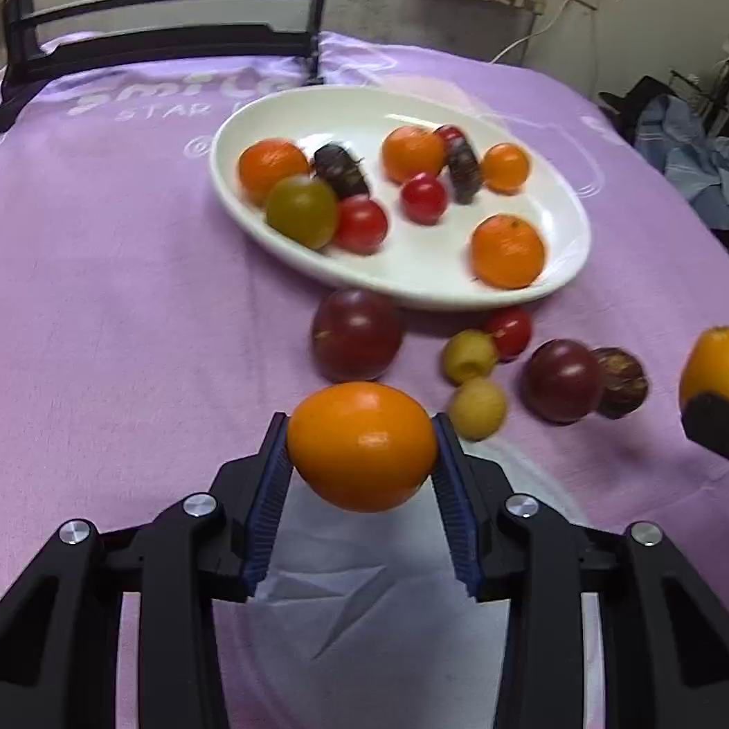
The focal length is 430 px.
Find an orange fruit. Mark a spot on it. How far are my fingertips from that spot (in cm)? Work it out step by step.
Where the fingertips would meet: pixel (358, 431), depth ≈ 13.1 cm
Orange fruit: pixel (361, 445), depth ≈ 9.6 cm
Forward = object depth - fingertip depth = 9.6 - 13.1 = -3.5 cm
Right of the fingertips ≈ 0.1 cm
Down from the fingertips ≈ -0.6 cm
Total distance = √(forward² + right² + down²) = √((-3.5)² + 0.1² + (-0.6)²) = 3.6 cm
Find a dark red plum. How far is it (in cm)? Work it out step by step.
Location: (356, 334)
Edge pixels: (310, 338), (404, 332)
Size in the image = √((404 - 310)² + (338 - 332)²) = 94 px
Physical size ≈ 3.9 cm
Distance from the camera = focal length × physical size / size in the image = 430 × 3.9 / 94 = 17.8 cm
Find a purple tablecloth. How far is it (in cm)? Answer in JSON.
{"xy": [19, 316], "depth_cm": 17.4}
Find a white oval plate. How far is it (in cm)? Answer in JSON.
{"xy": [565, 210], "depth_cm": 27.9}
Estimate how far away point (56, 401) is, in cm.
15.3
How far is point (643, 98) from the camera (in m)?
0.87
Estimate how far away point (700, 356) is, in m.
0.11
